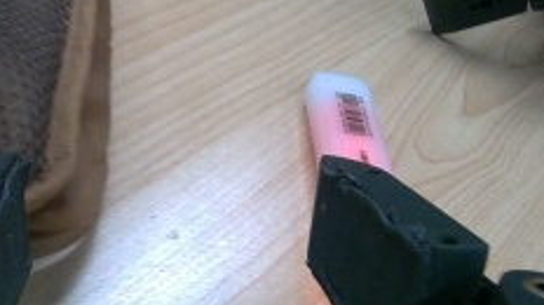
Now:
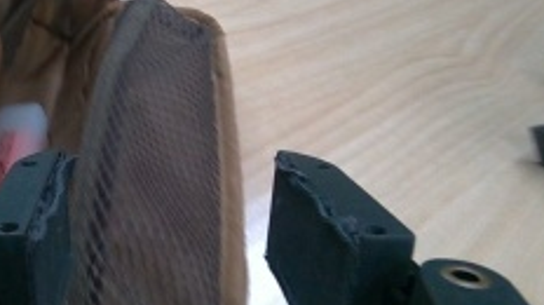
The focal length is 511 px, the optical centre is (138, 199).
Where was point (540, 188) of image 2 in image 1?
[431, 53]
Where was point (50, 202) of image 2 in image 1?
on the gripper
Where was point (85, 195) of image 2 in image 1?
out of view
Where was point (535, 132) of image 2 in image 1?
out of view
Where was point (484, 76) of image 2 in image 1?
out of view
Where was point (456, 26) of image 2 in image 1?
out of view
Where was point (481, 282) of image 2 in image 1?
on the gripper
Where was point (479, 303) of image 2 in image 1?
on the gripper
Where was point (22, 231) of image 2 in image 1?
on the gripper
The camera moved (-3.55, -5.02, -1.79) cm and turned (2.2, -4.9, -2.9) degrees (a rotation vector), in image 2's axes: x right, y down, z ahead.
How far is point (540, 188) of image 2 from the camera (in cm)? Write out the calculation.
Same point in image 1: (431, 53)
Lens distortion: small
Without the rotation = (431, 53) rotated by (-2.2, 4.9, 2.9) degrees = (496, 83)
Parallax in y = 83 - 188 = -105 px
Pixels from centre = 83 - 199 = -116 px
Depth = (focal length · move down - pixels from centre · move ahead) / parallax = (511 · (-5.02) - (-116) · (-1.79)) / (-105) = (-2565.22 - 207.64) / (-105) = -2772.86 / (-105) = 26.4 cm
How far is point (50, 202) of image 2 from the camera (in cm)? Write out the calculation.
Same point in image 1: it moves with the camera, so can't triangulate
Depth ≈ 9.3 cm
